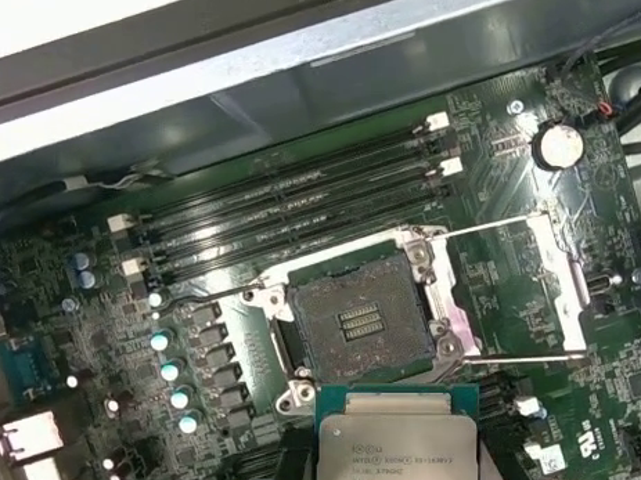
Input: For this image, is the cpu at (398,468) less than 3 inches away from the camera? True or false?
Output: false
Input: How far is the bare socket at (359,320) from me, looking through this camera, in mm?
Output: 260 millimeters
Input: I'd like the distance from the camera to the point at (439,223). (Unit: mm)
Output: 258 millimeters
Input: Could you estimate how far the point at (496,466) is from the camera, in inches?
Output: 4.7 inches
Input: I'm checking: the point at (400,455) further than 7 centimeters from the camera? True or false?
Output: true
